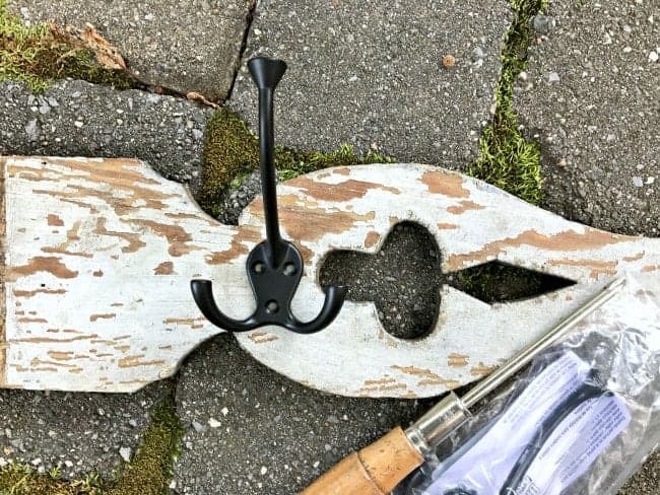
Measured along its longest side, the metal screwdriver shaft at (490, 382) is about sixteen centimetres.
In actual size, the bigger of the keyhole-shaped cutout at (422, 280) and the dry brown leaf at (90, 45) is the keyhole-shaped cutout.
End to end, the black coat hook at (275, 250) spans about fifteen centimetres.
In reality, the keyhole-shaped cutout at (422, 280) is seven centimetres wide.
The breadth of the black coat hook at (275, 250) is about nine centimetres.
